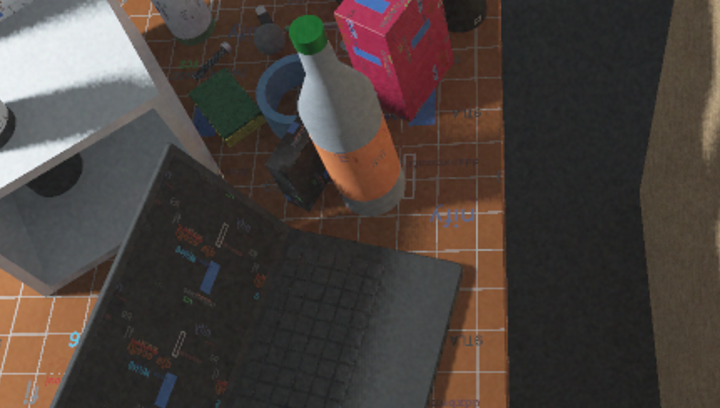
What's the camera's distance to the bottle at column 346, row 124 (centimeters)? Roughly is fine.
approximately 81 centimeters
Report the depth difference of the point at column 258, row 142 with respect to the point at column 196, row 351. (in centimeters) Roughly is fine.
approximately 17 centimeters
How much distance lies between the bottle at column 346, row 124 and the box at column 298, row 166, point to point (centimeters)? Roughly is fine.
approximately 14 centimeters
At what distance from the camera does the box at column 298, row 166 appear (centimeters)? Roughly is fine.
approximately 93 centimeters
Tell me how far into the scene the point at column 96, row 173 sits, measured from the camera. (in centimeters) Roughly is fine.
approximately 107 centimeters
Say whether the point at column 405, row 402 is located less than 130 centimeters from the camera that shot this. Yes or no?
yes
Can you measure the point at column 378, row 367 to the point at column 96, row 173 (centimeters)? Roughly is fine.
approximately 43 centimeters
